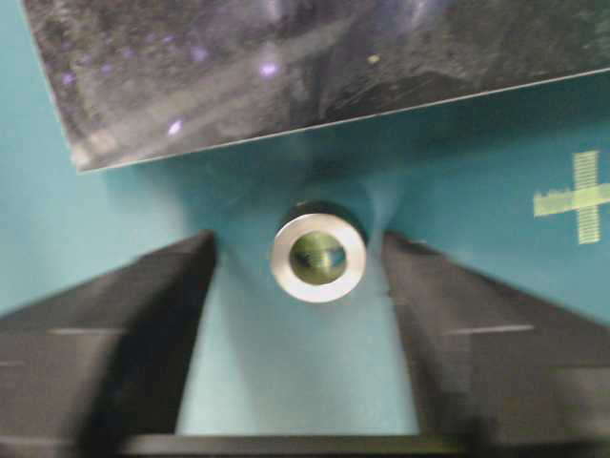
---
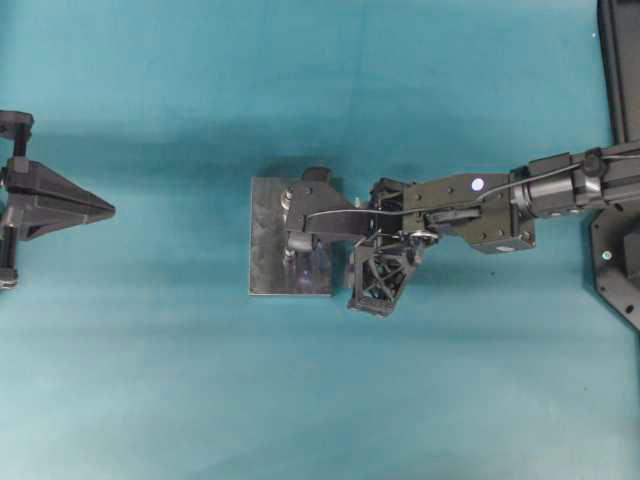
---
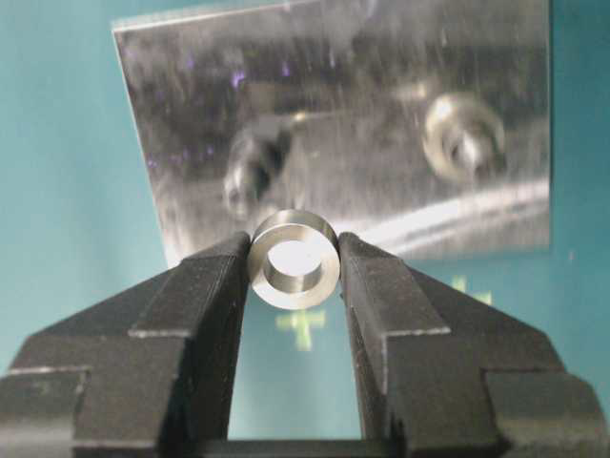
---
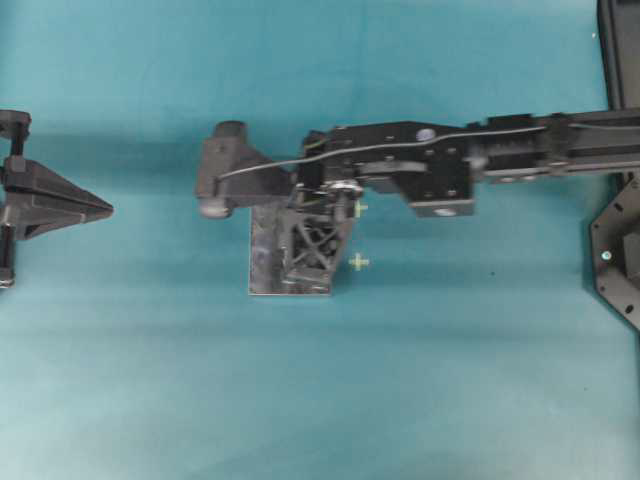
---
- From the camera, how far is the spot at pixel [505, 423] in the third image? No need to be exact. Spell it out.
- Three inches
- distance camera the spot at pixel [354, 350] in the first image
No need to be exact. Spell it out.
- Seven inches
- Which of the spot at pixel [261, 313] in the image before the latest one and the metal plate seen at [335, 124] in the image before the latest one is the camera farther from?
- The spot at pixel [261, 313] in the image before the latest one
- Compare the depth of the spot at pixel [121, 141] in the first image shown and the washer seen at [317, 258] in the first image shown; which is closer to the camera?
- The spot at pixel [121, 141] in the first image shown
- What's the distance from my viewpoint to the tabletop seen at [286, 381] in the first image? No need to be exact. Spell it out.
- Seven inches
